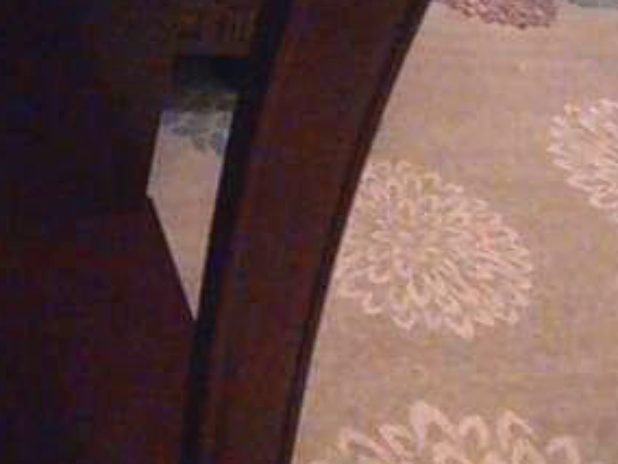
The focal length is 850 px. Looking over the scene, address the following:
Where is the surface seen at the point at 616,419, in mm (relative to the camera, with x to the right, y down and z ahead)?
(320, 199, 932)

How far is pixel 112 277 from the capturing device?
2.567 ft

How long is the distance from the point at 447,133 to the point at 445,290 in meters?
0.357

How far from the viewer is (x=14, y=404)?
0.648 metres

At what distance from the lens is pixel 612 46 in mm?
1728

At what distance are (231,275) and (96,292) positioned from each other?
0.342 meters

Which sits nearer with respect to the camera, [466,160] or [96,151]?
[96,151]

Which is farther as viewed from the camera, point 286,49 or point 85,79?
point 85,79

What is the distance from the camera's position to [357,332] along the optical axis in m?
0.922

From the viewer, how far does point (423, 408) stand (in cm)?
86.2

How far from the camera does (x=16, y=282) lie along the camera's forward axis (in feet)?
2.430

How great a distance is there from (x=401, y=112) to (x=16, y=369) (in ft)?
2.627

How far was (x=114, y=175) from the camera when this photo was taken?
32.39 inches

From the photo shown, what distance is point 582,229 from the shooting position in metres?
1.204

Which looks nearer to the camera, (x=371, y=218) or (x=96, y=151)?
(x=96, y=151)

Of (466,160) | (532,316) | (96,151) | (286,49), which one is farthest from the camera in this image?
(466,160)

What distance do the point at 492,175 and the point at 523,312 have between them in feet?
0.915

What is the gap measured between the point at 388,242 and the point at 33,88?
49.1 centimetres

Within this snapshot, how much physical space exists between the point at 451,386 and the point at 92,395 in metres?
0.391

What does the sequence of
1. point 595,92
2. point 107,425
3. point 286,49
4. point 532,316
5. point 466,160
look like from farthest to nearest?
point 595,92 → point 466,160 → point 532,316 → point 107,425 → point 286,49

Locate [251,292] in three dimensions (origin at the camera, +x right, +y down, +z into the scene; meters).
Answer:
(-0.032, 0.034, 0.467)

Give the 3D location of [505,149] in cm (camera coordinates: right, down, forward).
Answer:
(27.9, -11.5, 131.9)

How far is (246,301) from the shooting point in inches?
18.44
